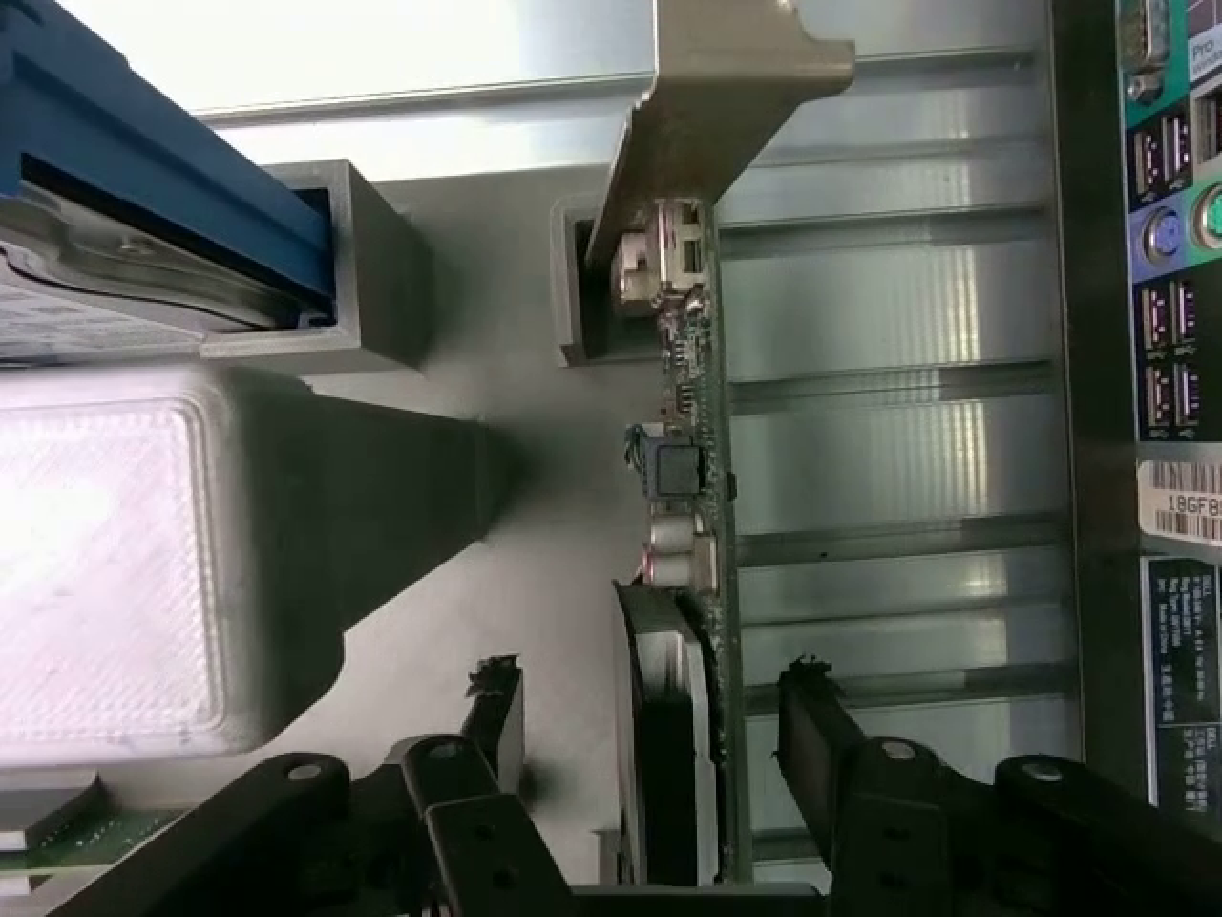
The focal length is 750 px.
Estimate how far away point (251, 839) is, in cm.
8.3
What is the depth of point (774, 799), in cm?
19.8
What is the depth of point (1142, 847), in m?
0.08
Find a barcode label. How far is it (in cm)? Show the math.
Location: (1177, 491)
Endpoints: (1179, 463), (1179, 539)
Size in pixels = 539 - 463 = 76 px
Actual size ≈ 1.7 cm
Depth = focal length × actual size / size in pixels = 750 × 1.7 / 76 = 16.8 cm
